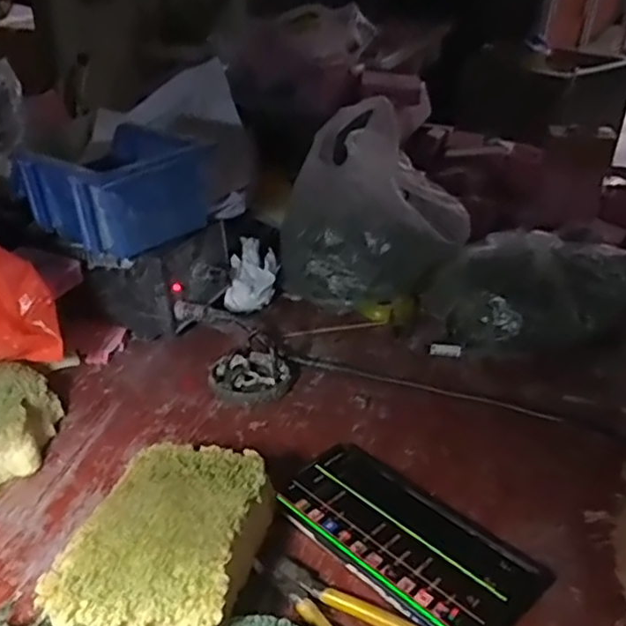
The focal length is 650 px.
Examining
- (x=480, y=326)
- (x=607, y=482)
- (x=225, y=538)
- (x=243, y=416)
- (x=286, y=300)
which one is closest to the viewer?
(x=225, y=538)

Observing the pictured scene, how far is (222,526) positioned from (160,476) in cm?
6.4

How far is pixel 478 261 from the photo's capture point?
642 millimetres

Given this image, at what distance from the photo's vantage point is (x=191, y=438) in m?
0.497

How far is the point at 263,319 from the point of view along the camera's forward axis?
660mm

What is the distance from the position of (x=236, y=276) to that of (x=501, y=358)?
0.269 m

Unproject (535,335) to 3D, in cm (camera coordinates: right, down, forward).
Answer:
(19.9, 2.1, 58.8)

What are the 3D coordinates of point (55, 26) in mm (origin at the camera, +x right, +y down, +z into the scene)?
(-778, -857, 2007)

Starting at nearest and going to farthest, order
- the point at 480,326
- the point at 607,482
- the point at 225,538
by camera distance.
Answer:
the point at 225,538 < the point at 607,482 < the point at 480,326

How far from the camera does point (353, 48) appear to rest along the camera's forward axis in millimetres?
1036

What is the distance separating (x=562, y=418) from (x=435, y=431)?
0.105 meters

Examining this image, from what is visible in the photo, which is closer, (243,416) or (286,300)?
(243,416)

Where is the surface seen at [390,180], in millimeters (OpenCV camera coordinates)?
(71, -121, 614)

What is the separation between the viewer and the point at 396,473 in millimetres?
454

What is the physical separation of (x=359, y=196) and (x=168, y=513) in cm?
36.8

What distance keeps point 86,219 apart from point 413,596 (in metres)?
0.390

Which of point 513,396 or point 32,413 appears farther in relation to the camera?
point 513,396

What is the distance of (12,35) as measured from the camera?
2069 mm

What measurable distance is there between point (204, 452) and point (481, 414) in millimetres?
230

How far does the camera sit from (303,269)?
0.676 m

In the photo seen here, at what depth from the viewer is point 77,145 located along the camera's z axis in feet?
2.907

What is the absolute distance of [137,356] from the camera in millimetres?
593
